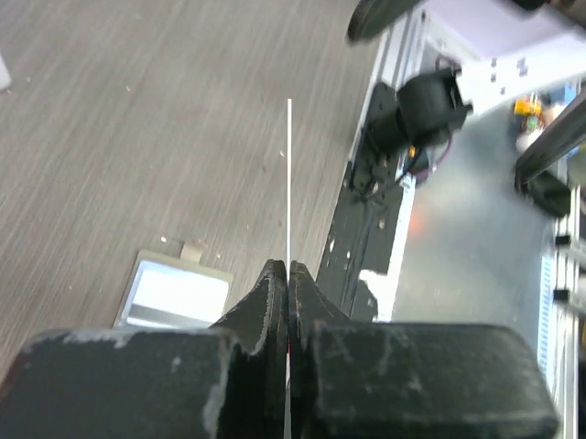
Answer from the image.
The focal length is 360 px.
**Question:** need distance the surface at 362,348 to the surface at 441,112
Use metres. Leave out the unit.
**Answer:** 0.441

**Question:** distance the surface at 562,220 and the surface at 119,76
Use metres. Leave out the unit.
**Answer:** 0.851

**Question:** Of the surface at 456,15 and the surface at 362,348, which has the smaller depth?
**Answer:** surface at 362,348

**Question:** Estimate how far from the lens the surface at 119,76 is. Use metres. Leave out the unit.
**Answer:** 0.393

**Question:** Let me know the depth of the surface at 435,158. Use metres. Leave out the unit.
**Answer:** 0.604

